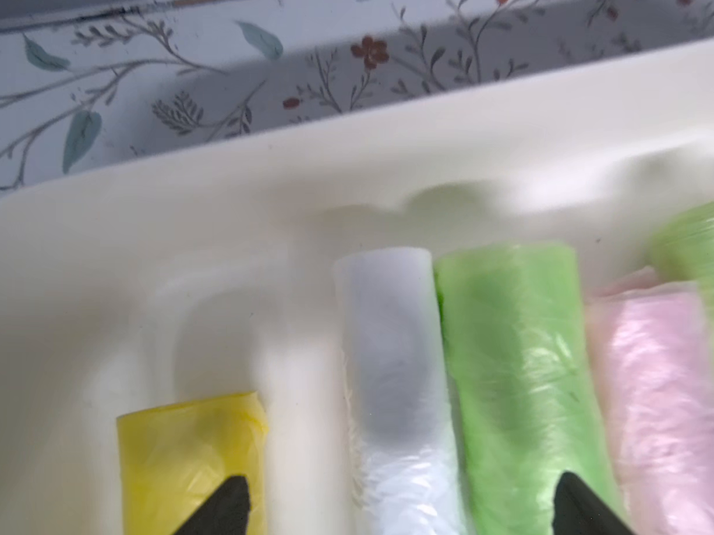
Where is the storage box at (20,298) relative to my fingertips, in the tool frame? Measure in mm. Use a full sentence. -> In the end effector's own frame, reaching the storage box at (20,298) takes a move of 127 millimetres left, 21 millimetres up and 52 millimetres forward.
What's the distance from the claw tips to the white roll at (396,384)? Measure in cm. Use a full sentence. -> The white roll at (396,384) is located 4 centimetres from the end effector's fingertips.
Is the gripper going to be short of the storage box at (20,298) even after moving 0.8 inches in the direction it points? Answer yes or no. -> yes
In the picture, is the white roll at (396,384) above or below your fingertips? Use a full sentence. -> The white roll at (396,384) appears above the fingertips in the picture.
